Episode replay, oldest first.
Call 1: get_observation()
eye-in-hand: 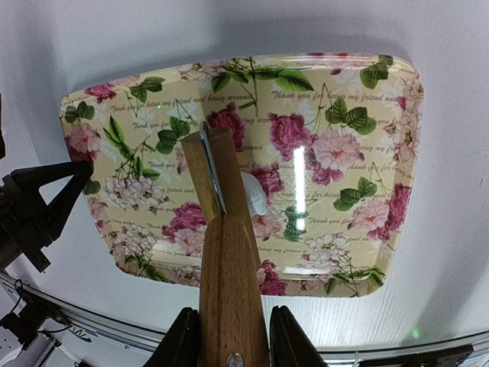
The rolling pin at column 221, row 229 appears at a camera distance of 4.9 inches.
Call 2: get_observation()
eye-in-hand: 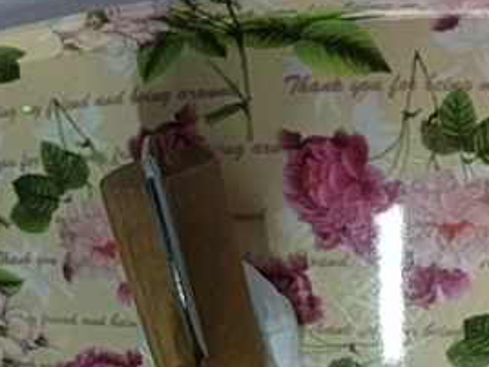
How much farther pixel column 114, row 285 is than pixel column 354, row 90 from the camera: 1.4 inches.
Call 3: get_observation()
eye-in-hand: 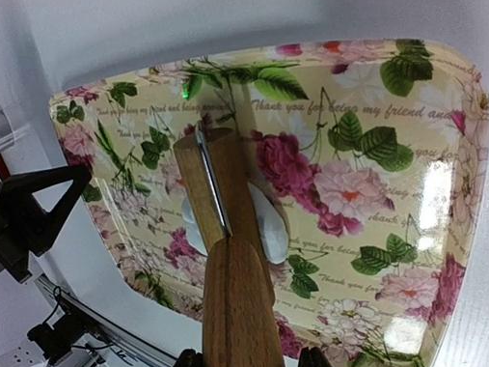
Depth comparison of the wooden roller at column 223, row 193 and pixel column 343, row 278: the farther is pixel column 343, row 278.
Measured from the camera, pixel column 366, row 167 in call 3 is 5.2 inches away.
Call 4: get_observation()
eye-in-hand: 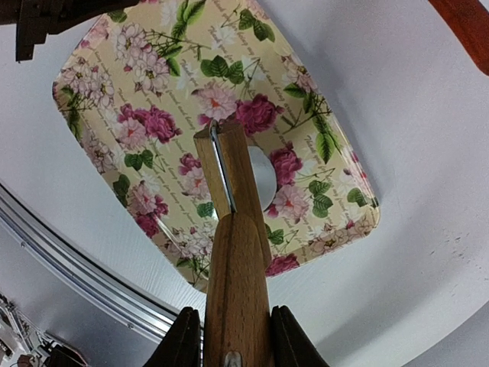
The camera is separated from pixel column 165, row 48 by 7.7 inches.
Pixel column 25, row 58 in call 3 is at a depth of 9.6 inches.
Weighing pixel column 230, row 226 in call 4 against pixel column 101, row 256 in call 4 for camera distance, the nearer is pixel column 230, row 226 in call 4.
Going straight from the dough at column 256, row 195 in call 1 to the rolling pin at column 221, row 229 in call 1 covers 2.9 inches.
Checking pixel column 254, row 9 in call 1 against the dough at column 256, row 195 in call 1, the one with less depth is pixel column 254, row 9 in call 1.
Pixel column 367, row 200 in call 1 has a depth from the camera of 7.4 inches.
